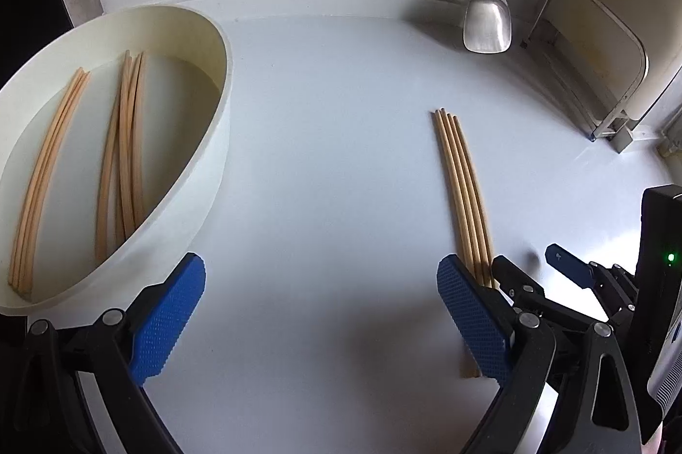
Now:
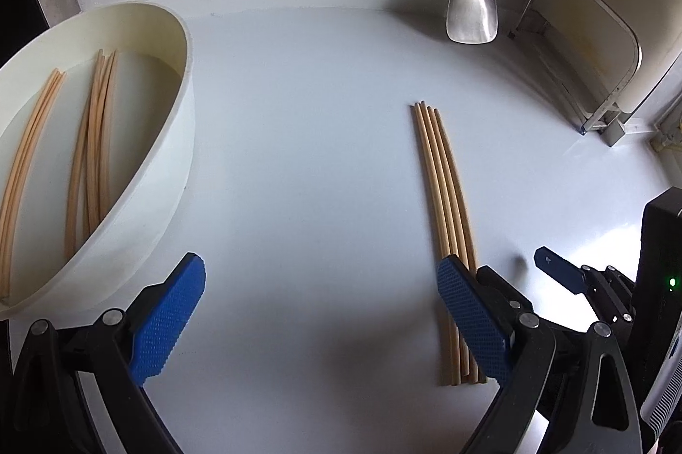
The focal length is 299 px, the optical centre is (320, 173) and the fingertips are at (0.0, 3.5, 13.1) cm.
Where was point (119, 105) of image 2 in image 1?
[148, 106]
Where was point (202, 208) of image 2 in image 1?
[233, 209]
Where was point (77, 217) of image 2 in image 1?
[108, 214]
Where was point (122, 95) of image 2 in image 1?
[152, 96]
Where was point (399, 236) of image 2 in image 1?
[421, 235]
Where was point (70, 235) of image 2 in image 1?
[101, 231]
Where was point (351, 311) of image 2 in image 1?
[373, 305]
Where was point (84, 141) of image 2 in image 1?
[115, 140]
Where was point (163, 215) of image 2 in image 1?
[199, 215]
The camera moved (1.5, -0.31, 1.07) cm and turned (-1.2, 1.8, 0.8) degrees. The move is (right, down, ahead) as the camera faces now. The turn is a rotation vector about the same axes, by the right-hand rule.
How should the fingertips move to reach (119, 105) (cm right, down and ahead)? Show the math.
Same point in image 1: (148, 106)
Lens distortion: too large to triangulate
Depth ≈ 20.6 cm
Right of the camera ≈ -17.1 cm
Down from the camera ≈ -5.8 cm
From the fingertips = (right, down, depth) - fingertips = (-17.1, -5.8, 20.6) - (0.0, 3.5, 13.1) = (-17.1, -9.3, 7.5) cm
If I closed now, would that point be between the fingertips? no
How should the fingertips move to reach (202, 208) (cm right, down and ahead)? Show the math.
Same point in image 1: (233, 209)
Lens distortion: too large to triangulate
Depth ≈ 19.6 cm
Right of the camera ≈ -8.3 cm
Down from the camera ≈ 2.5 cm
From the fingertips = (right, down, depth) - fingertips = (-8.3, 2.5, 19.6) - (0.0, 3.5, 13.1) = (-8.3, -1.0, 6.5) cm
If I closed now, would that point be between the fingertips? no
